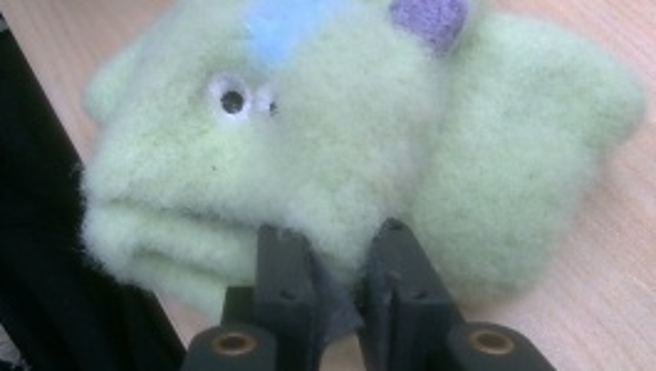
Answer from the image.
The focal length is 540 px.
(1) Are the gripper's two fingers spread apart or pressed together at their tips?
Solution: Spread apart
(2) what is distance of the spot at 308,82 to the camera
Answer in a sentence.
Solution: I'd estimate 104 millimetres.
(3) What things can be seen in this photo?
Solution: A fuzzy green toy or puppet, a wooden surface, black gripper fingers and a dark area at the left
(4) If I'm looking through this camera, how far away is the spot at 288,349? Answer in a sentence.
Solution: The depth is 70 millimetres.
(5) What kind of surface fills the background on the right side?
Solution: It is a light, wood-grained surface that looks like a tabletop.
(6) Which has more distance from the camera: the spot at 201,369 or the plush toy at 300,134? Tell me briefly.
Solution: the plush toy at 300,134
